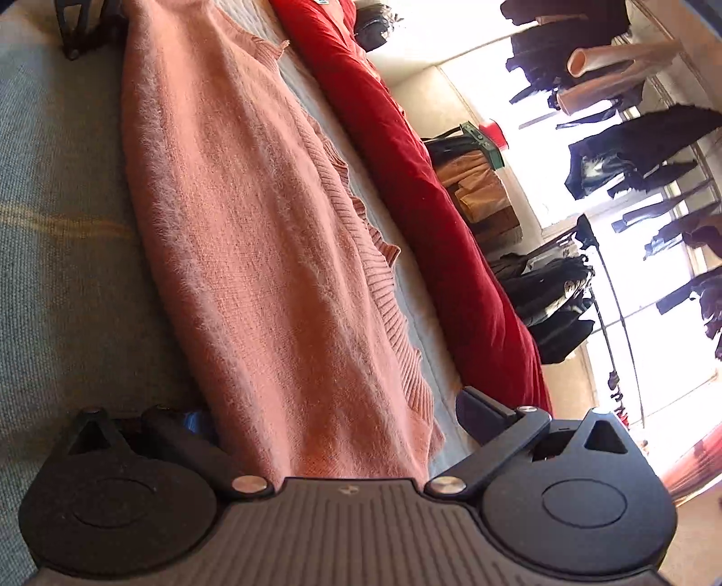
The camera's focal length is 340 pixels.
[INFO] distance camera to pixel 570,224: 1.9 metres
[INFO] spatial distance pixel 457,56 to pixel 572,371: 2.6 metres
[INFO] estimated depth of pixel 457,56: 2.0 metres
[INFO] distance camera to pixel 564,338: 1.6 metres
